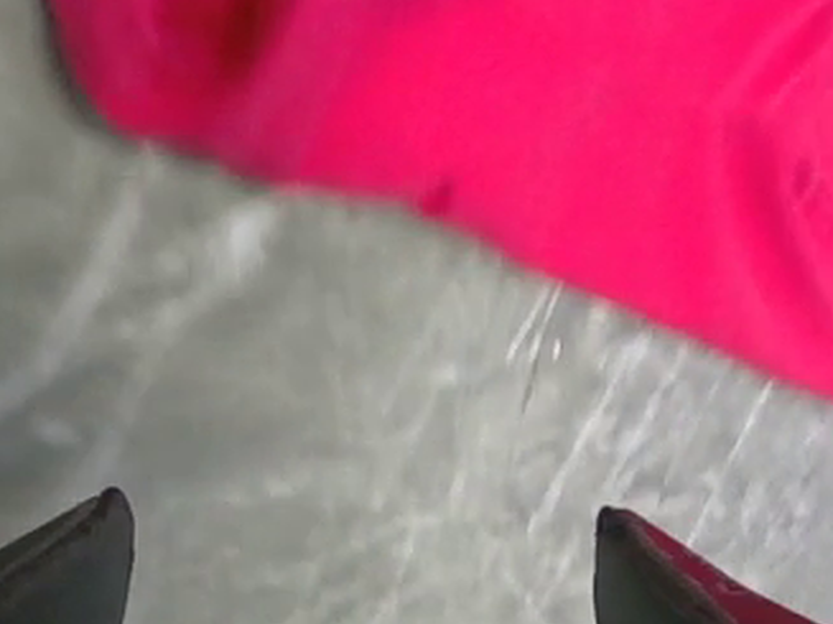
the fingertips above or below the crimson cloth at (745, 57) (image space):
below
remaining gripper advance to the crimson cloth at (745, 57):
201 millimetres
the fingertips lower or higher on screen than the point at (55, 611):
higher
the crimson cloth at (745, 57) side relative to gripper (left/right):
right
